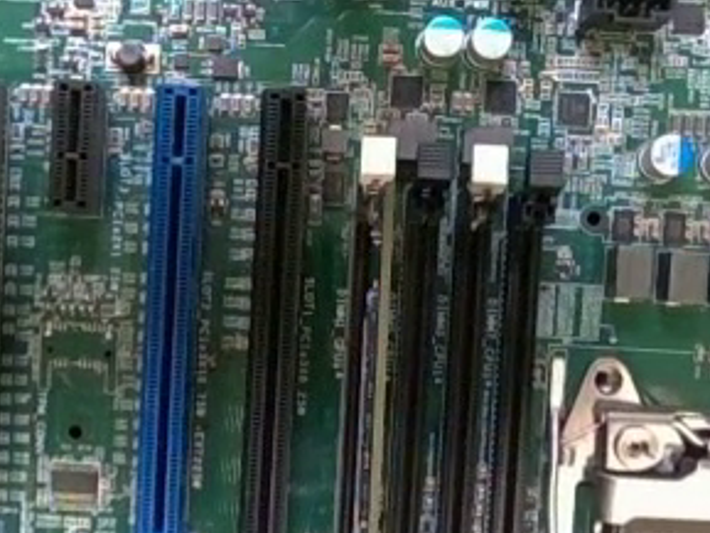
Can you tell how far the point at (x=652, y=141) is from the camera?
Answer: 19.3 centimetres
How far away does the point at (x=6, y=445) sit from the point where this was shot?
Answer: 19.3 centimetres
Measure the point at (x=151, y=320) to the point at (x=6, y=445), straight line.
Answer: 4.2 centimetres
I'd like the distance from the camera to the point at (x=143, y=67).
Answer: 19.7 centimetres
